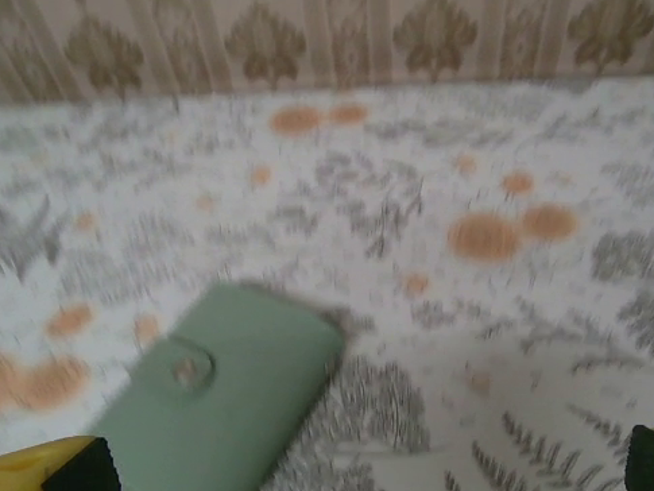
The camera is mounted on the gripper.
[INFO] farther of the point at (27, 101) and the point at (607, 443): point at (27, 101)
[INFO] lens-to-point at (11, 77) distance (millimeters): 488
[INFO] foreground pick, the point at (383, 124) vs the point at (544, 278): point at (544, 278)
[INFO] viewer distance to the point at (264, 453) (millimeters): 217
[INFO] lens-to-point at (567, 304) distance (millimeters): 263
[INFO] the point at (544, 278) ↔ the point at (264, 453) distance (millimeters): 169
